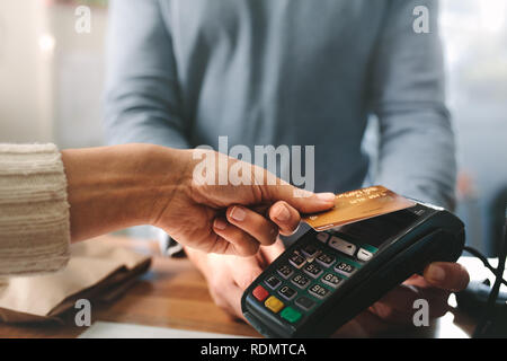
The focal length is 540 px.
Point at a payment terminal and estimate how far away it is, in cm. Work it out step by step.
Pixel: (347, 270)
Edges: (246, 317), (457, 220)
Apparent size = √((457 - 246)² + (317 - 220)²) = 232 px
Actual size ≈ 15.5 cm
Distance from the camera = focal length × actual size / apparent size = 540 × 15.5 / 232 = 36.1 cm
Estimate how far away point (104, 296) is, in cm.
44.4
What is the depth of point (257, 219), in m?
0.425
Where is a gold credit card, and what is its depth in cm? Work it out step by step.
Pixel: (358, 207)
Edges: (303, 220), (415, 202)
Apparent size = √((415 - 303)² + (220 - 202)²) = 113 px
Actual size ≈ 8.2 cm
Distance from the camera = focal length × actual size / apparent size = 540 × 8.2 / 113 = 39.2 cm
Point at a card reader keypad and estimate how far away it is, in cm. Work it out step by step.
Pixel: (310, 275)
Edges: (265, 307), (362, 244)
Apparent size = √((362 - 265)² + (307 - 244)²) = 116 px
Actual size ≈ 7.8 cm
Distance from the camera = focal length × actual size / apparent size = 540 × 7.8 / 116 = 36.3 cm
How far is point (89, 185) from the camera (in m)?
0.385
